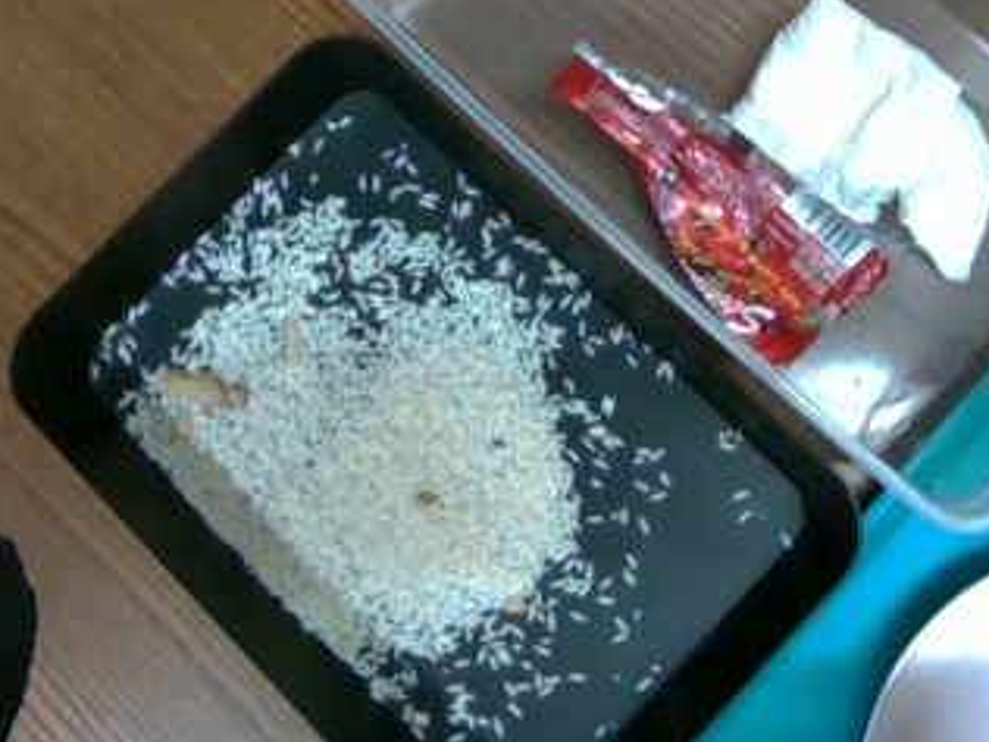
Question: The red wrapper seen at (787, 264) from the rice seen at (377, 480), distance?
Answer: 6.9 inches

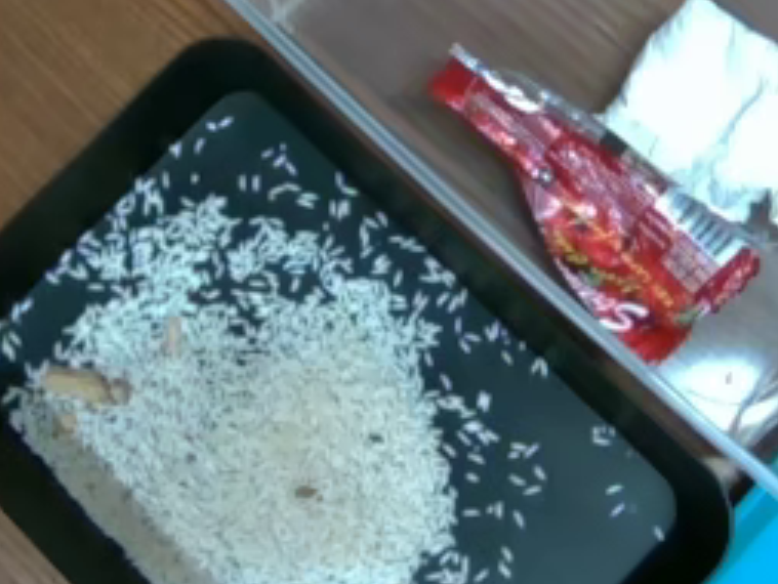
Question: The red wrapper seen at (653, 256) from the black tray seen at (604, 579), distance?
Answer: 5.0 inches

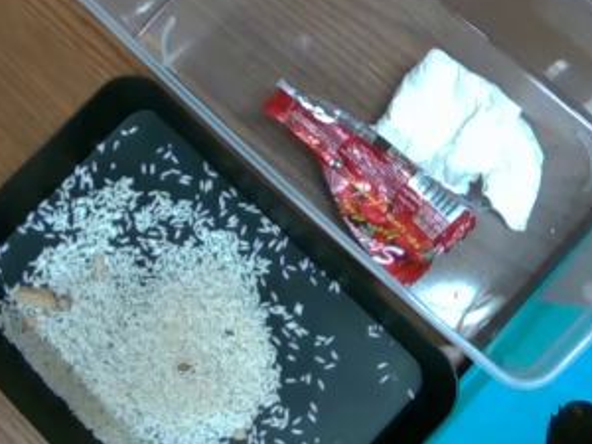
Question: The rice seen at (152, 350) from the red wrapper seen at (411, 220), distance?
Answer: 6.9 inches

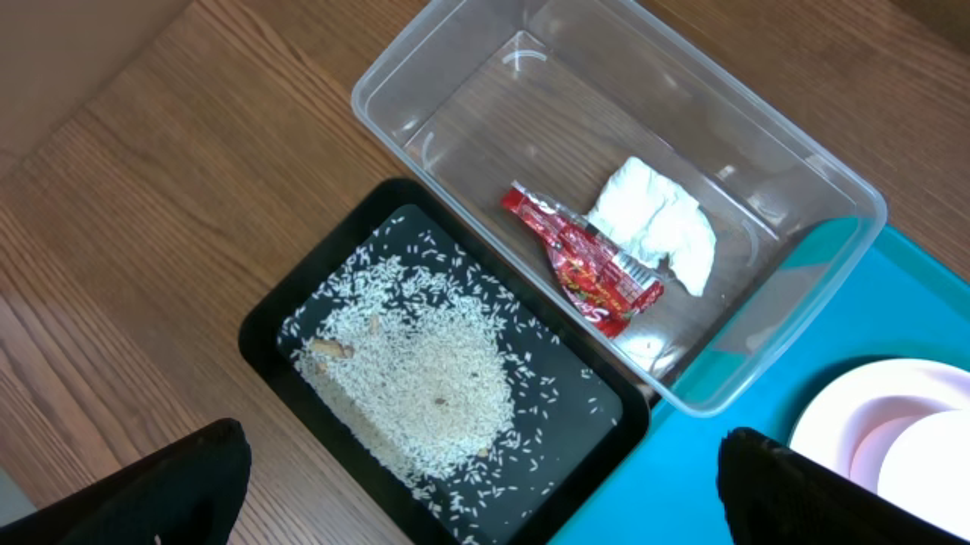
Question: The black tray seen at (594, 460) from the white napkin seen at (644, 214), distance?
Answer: 7.6 inches

